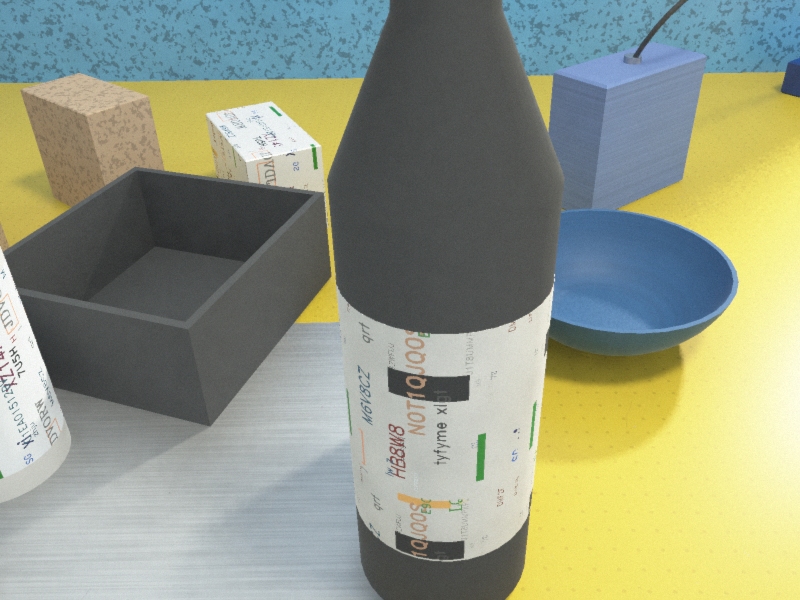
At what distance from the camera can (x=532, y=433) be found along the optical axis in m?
0.28

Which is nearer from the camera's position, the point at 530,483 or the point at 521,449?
the point at 521,449

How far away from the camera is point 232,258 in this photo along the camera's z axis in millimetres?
561

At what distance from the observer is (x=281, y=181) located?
57.1cm

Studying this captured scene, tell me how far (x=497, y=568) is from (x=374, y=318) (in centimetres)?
13.2

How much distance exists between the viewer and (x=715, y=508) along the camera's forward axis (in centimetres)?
36.3

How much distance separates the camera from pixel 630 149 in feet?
1.96

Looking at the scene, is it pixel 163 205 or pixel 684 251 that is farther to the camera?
pixel 163 205

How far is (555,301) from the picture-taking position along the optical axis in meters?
0.51

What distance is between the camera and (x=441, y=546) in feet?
0.94

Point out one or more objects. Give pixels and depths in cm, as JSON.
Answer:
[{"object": "box", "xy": [90, 133], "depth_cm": 56.8}]

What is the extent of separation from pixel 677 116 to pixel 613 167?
0.258 ft

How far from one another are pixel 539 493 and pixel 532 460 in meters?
0.09

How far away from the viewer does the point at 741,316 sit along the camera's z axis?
49.4cm

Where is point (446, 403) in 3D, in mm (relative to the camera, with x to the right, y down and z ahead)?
(15, 34, 246)

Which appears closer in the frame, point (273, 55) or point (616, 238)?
point (616, 238)

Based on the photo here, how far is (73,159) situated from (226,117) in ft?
0.42

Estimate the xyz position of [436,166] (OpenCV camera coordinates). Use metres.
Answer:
(0.010, -0.037, 0.207)
